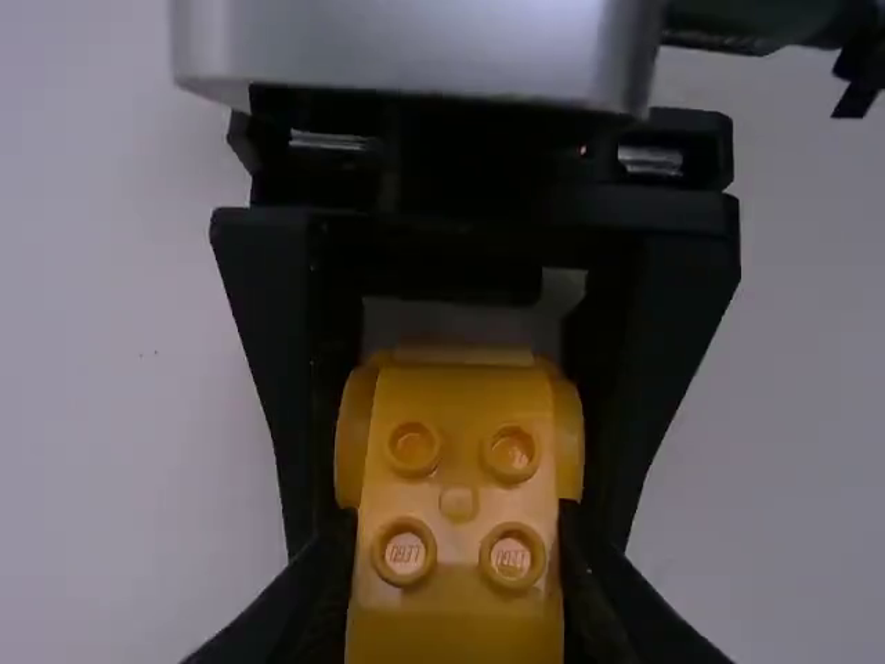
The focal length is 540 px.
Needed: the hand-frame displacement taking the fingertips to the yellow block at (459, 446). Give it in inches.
0.0 right / 0.6 up / 0.1 forward
